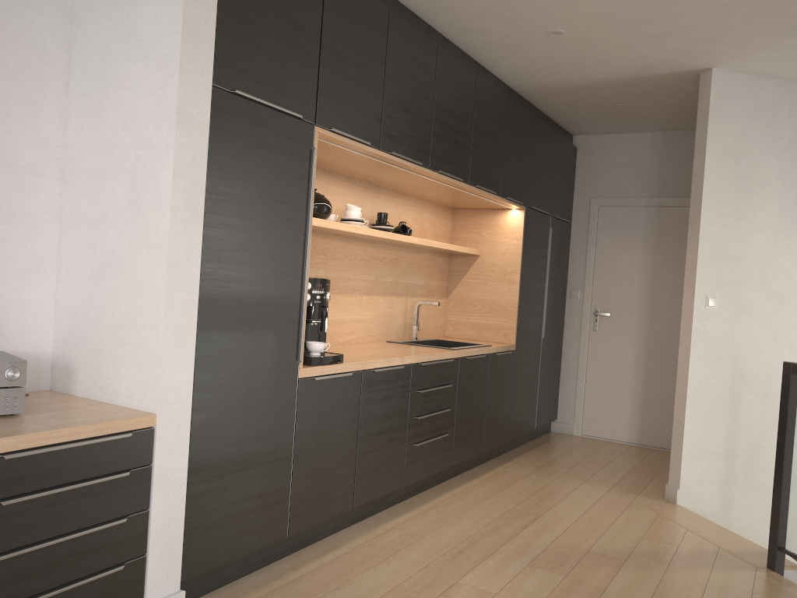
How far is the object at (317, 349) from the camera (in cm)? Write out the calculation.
Edge pixels: (305, 344), (330, 346)
Real size ≈ 11.6 cm
Size in the image = √((330 - 305)² + (346 - 344)²) = 25 px
Focal length ≈ 690 px
Depth = focal length · real size / size in the image = 690 · 11.6 / 25 = 320.2 cm
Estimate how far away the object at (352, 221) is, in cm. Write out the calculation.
Edge pixels: (340, 220), (367, 221)
Real size ≈ 15.6 cm
Size in the image = √((367 - 340)² + (221 - 220)²) = 27 px
Depth = focal length · real size / size in the image = 690 · 15.6 / 27 = 398.7 cm
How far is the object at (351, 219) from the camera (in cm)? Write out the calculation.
Edge pixels: (340, 219), (364, 219)
Real size ≈ 13.6 cm
Size in the image = 364 - 340 = 24 px
Depth = focal length · real size / size in the image = 690 · 13.6 / 24 = 391.0 cm
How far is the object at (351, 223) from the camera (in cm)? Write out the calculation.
Edge pixels: (340, 222), (366, 224)
Real size ≈ 14.7 cm
Size in the image = √((366 - 340)² + (224 - 222)²) = 26 px
Depth = focal length · real size / size in the image = 690 · 14.7 / 26 = 390.1 cm
